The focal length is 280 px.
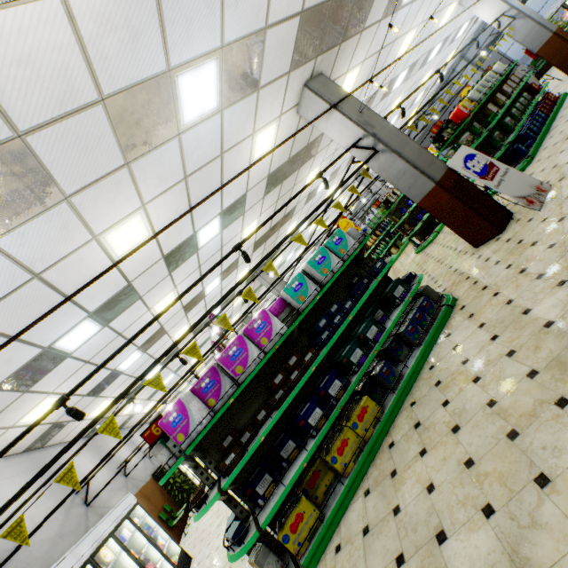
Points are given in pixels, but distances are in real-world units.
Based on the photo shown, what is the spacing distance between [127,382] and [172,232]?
7020 mm

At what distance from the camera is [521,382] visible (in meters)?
2.62

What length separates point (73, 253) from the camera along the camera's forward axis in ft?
13.5

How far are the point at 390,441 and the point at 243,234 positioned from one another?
7237 millimetres

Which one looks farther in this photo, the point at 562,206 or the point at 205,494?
the point at 562,206

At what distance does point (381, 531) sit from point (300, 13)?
273 inches

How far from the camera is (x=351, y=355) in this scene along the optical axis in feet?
14.0

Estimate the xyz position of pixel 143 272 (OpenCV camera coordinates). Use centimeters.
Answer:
(-296, -25, 598)

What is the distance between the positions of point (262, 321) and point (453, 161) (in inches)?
183

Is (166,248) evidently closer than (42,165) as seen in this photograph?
No

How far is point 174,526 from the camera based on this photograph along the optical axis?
1027 cm

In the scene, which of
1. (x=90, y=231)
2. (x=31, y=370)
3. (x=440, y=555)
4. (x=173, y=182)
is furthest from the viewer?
(x=31, y=370)

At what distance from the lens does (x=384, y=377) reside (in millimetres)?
4223

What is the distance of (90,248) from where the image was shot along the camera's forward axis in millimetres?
4328

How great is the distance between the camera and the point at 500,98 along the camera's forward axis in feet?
26.5

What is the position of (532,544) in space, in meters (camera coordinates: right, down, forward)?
(1.50, 1.57, 1.71)

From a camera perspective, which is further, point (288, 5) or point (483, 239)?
point (483, 239)

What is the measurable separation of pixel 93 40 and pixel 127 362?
8.33 meters

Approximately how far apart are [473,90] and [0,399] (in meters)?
13.1

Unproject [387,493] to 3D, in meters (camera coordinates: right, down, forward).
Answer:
(1.11, 2.25, 3.05)

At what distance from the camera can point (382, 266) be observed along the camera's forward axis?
4.97 m

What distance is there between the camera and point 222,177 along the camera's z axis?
5.92 metres

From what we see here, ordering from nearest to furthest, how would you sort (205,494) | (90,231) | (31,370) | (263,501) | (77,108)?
(77,108)
(205,494)
(263,501)
(90,231)
(31,370)
